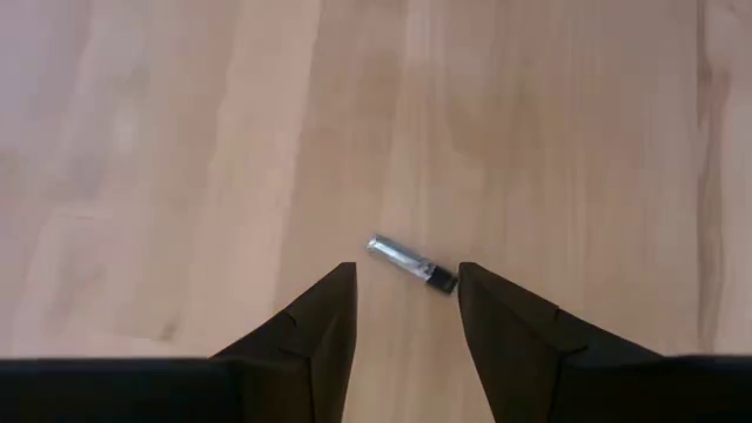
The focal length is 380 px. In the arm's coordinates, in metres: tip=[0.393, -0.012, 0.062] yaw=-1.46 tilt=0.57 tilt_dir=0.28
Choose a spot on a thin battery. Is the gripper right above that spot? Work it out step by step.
Thin battery: pixel (440, 277)
Spot straight below the gripper: (418, 287)
Offset right in the picture ≈ 0.011 m
Offset up in the picture ≈ 0.005 m
Picture right, in the arm's axes = (cos(yaw), sin(yaw)) = (cos(-1.46), sin(-1.46)) = (0.111, -0.994)
Picture up, in the arm's axes = (-sin(yaw), cos(yaw)) = (0.994, 0.111)
Move = offset right * picture right + offset up * picture up = 0.011 * (0.111, -0.994) + 0.005 * (0.994, 0.111) = (0.006, -0.010) m
New position = tip + move = (0.393, -0.012) + (0.006, -0.010) = (0.399, -0.022) m
Distance to move = sqrt(0.006^2 + (-0.010)^2) = 0.012 m
Lined up (within 0.02 m)? 0.012 < 0.02, so yes
